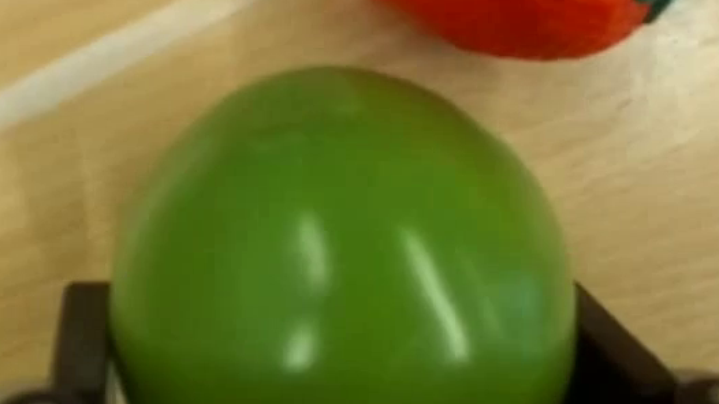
<question>Estimate the distance from the camera to point (30, 145).
A) 69.3 cm
B) 15.9 cm
C) 33.2 cm
D) 144.9 cm</question>
<answer>B</answer>
<question>Next, the distance between point (140, 199) and point (610, 359).
A) 6.9 cm
B) 11.1 cm
C) 4.3 cm
D) 18.0 cm</question>
<answer>A</answer>
<question>Along the viewing direction, how far away is point (610, 359)?
A) 7.8 cm
B) 14.6 cm</question>
<answer>B</answer>
<question>So how far away from us is point (505, 272) in this picture?
A) 23.4 cm
B) 41.9 cm
C) 13.1 cm</question>
<answer>C</answer>
<question>I want to know how far point (152, 37) is from point (30, 145).
A) 1.6 cm
B) 2.6 cm</question>
<answer>B</answer>
<question>What's the camera depth reading for point (152, 37)?
A) 8.1 cm
B) 32.6 cm
C) 16.2 cm
D) 4.0 cm</question>
<answer>C</answer>
<question>Where along the depth axis is point (395, 201), counting from the camera?
A) 50.4 cm
B) 12.8 cm
C) 25.4 cm
D) 100.0 cm</question>
<answer>B</answer>
<question>Which would the camera see as farther away: point (140, 199) or point (189, 45)?
A) point (189, 45)
B) point (140, 199)</question>
<answer>A</answer>
